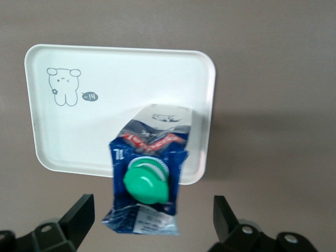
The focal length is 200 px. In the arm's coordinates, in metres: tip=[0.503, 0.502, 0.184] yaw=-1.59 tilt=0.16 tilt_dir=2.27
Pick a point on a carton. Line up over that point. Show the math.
Carton: pixel (149, 158)
Where the gripper would land: (156, 200)
Gap right in the picture ≈ -0.007 m
Gap up in the picture ≈ 0.033 m
Picture right, in the arm's axes = (cos(yaw), sin(yaw)) = (cos(-1.59), sin(-1.59)) = (-0.019, -1.000)
Picture up, in the arm's axes = (-sin(yaw), cos(yaw)) = (1.000, -0.019)
Move = gap right * picture right + gap up * picture up = -0.007 * (-0.019, -1.000) + 0.033 * (1.000, -0.019) = (0.033, 0.006) m
Target = tip + move = (0.503, 0.502) + (0.033, 0.006) = (0.536, 0.508) m
Distance to move = sqrt(0.033^2 + 0.006^2) = 0.034 m
Already lined up (within 0.02 m)? 0.034 >= 0.02, so no
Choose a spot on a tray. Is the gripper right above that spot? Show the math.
Tray: pixel (121, 94)
Where the gripper would land: (156, 200)
Gap right in the picture ≈ -0.087 m
Gap up in the picture ≈ 0.073 m
Picture right, in the arm's axes = (cos(yaw), sin(yaw)) = (cos(-1.59), sin(-1.59)) = (-0.019, -1.000)
Picture up, in the arm's axes = (-sin(yaw), cos(yaw)) = (1.000, -0.019)
Move = gap right * picture right + gap up * picture up = -0.087 * (-0.019, -1.000) + 0.073 * (1.000, -0.019) = (0.075, 0.086) m
Target = tip + move = (0.503, 0.502) + (0.075, 0.086) = (0.578, 0.588) m
Distance to move = sqrt(0.075^2 + 0.086^2) = 0.114 m
Lined up (within 0.02 m)? 0.114 >= 0.02, so no
